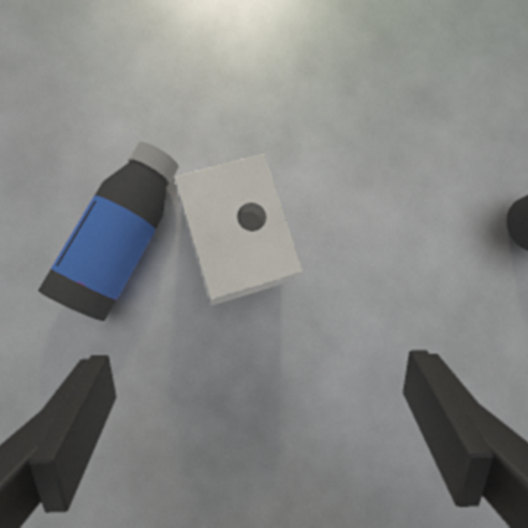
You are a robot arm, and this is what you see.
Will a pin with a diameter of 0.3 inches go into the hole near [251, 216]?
Yep.

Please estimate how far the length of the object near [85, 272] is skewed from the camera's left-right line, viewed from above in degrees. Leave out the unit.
64

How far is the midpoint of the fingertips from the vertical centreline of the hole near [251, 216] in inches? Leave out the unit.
2.9

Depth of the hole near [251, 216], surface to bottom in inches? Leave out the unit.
0.8

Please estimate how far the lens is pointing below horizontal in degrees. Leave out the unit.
79

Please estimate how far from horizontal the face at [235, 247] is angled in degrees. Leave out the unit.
0

